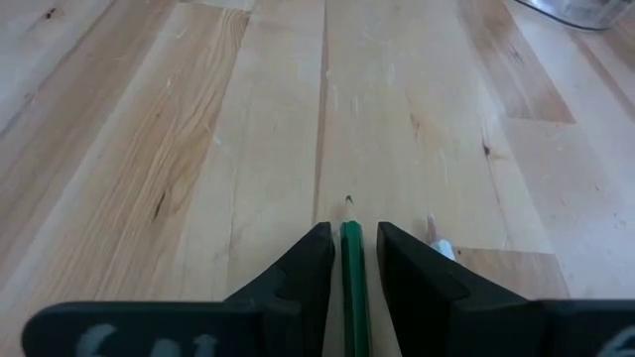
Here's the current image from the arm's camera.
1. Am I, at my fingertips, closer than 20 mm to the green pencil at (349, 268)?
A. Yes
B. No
B. No
